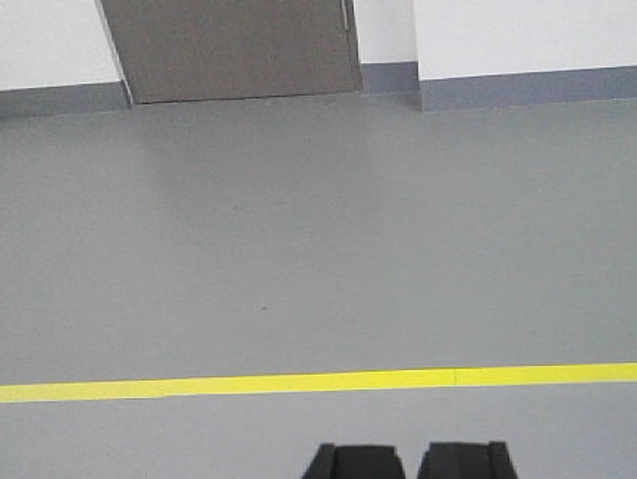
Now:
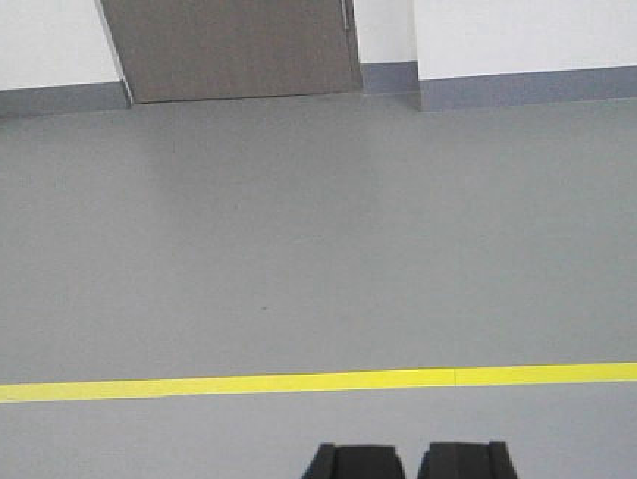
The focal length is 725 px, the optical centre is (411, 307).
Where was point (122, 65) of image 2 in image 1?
[122, 65]
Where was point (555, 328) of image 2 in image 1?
[555, 328]
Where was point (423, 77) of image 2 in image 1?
[423, 77]
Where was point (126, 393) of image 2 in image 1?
[126, 393]
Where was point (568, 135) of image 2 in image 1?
[568, 136]
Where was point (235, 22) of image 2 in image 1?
[236, 23]
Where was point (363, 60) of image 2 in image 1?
[363, 61]
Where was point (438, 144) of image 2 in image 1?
[438, 144]
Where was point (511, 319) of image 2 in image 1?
[511, 319]
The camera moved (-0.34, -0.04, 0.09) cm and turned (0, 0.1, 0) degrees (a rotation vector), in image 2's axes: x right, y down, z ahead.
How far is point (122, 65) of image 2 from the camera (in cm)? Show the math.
Match in image 1: (122, 65)
Lens distortion: small
With the camera's turn undone = (122, 65) rotated by (0, -0.1, 0) degrees = (121, 65)
Disparity in x = 121 - 122 = -1 px, too small to triangulate
Depth by eye ~ 282.1 cm
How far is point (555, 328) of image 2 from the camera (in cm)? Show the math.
Match in image 1: (555, 328)
Lens distortion: small
With the camera's turn undone = (555, 328) rotated by (0, -0.1, 0) degrees = (554, 328)
Disparity in x = 554 - 555 = -1 px, too small to triangulate
Depth by eye ~ 155.0 cm
